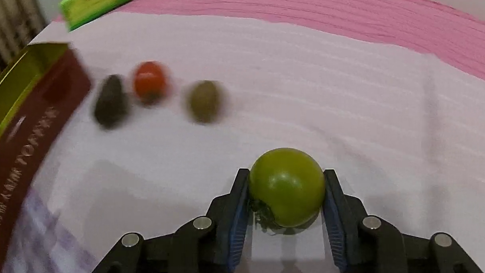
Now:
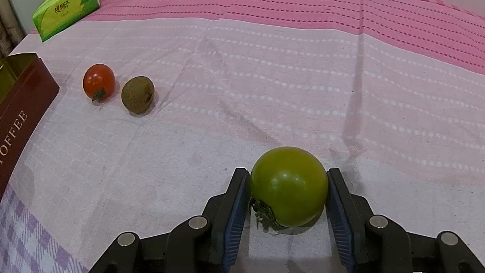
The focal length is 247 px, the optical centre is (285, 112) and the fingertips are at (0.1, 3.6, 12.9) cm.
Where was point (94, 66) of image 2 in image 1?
[145, 63]
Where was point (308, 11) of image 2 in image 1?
[366, 22]
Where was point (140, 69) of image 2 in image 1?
[195, 70]
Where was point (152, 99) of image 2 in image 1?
[221, 107]
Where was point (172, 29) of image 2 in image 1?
[227, 29]
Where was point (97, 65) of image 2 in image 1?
[149, 62]
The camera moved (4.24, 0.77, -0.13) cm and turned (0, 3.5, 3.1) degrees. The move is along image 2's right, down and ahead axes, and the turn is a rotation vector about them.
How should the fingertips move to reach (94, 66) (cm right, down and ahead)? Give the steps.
Match in image 1: (145, 63)
Lens distortion: too large to triangulate
Estimated depth ≈ 15.6 cm
Right of the camera ≈ -15.8 cm
Down from the camera ≈ -3.8 cm
Offset = (right, down, depth) - fingertips = (-15.8, -3.8, 15.6) - (0.1, 3.6, 12.9) = (-15.9, -7.4, 2.7) cm
Would the fingertips close on that exact spot? no
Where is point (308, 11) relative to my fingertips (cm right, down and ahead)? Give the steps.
Match in image 1: (366, 22)
Lens distortion: too large to triangulate
Estimated depth ≈ 24.0 cm
Right of the camera ≈ 2.4 cm
Down from the camera ≈ -10.5 cm
Offset = (right, down, depth) - fingertips = (2.4, -10.5, 24.0) - (0.1, 3.6, 12.9) = (2.3, -14.1, 11.1) cm
Would the fingertips close on that exact spot? no
